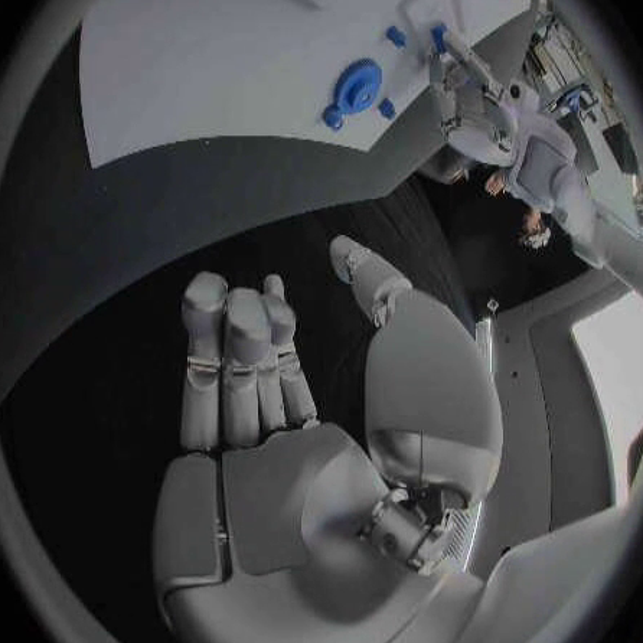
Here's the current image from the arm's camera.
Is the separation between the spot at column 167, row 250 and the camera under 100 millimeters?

no

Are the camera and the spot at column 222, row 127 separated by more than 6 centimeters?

yes

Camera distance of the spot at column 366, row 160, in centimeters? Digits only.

35

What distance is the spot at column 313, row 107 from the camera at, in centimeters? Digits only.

16

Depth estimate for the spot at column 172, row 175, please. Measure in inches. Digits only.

5

